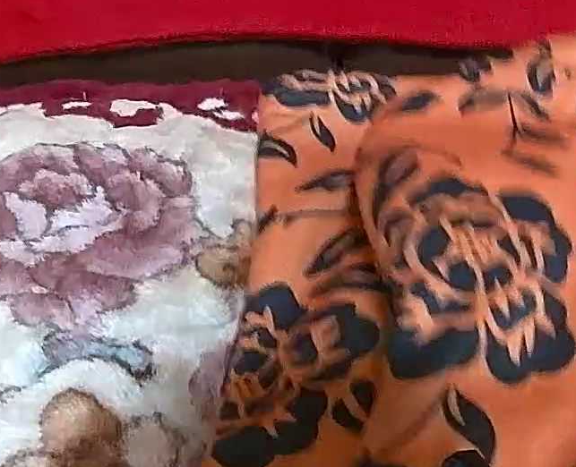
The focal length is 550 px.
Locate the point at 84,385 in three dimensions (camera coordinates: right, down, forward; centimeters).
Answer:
(-8.4, 6.3, 20.9)

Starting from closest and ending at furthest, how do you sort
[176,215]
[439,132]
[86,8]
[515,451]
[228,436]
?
[515,451] → [228,436] → [439,132] → [176,215] → [86,8]

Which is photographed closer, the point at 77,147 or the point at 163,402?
the point at 163,402

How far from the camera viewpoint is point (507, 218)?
168 millimetres

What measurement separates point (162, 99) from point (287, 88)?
6.07 inches

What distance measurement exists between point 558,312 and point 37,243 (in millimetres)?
243

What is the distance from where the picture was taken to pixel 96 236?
10.76 inches

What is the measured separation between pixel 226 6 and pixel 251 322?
312 mm

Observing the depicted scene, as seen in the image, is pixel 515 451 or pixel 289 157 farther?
pixel 289 157

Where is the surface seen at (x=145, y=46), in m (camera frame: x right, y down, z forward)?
(-0.116, -0.162, 0.437)

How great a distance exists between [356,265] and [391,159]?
4.2cm

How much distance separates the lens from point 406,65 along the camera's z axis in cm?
42.9

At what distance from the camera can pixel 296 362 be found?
6.86 inches

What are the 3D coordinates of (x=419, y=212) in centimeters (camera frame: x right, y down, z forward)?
(4.1, -0.7, 16.8)

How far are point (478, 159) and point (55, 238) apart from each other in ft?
0.688

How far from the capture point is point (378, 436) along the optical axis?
0.135m

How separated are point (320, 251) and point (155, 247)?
0.097 m

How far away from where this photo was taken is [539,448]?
119mm

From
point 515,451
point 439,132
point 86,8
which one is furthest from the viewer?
point 86,8

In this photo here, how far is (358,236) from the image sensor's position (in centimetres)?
21.7

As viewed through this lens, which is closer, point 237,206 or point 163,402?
point 163,402

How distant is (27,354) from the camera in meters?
0.216

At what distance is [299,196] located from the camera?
232 mm
